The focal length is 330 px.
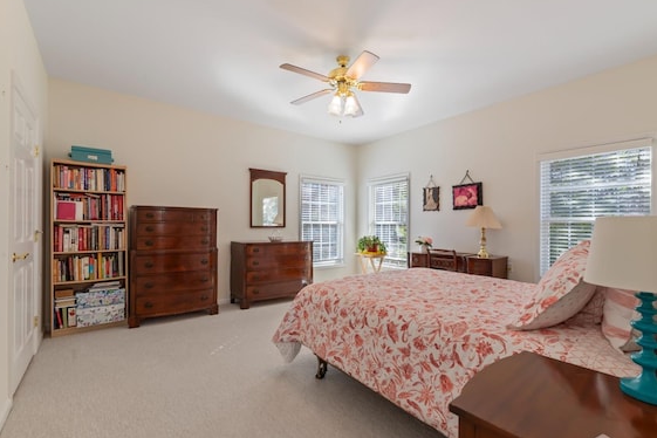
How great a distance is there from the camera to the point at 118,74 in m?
3.56

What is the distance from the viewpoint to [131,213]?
3.91 meters

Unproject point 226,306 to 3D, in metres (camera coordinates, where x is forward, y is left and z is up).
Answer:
(4.69, 1.41, -1.22)

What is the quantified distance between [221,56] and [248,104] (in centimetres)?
119

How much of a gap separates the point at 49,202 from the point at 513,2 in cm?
462

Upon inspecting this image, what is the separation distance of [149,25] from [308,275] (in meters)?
3.59

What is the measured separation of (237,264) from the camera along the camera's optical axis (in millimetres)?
4725

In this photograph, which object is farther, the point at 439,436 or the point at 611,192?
the point at 611,192

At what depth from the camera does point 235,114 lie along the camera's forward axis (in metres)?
4.71

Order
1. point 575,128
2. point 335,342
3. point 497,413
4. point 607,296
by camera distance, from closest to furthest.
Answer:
1. point 497,413
2. point 607,296
3. point 335,342
4. point 575,128

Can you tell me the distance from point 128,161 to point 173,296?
1.75 m

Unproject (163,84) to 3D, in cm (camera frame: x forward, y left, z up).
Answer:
(378, 183, 149)

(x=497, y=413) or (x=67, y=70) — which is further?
(x=67, y=70)

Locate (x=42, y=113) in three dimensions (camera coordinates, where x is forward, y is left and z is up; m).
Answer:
(3.43, 2.84, 1.05)

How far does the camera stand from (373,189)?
6026mm

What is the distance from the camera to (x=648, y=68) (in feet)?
9.46

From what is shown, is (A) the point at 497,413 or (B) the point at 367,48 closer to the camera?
(A) the point at 497,413

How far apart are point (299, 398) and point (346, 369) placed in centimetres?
42

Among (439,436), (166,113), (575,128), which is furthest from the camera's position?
(166,113)

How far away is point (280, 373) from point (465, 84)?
3389mm

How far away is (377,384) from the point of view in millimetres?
1872

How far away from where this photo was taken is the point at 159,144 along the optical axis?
4364 millimetres

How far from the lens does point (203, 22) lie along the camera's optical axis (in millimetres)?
2607
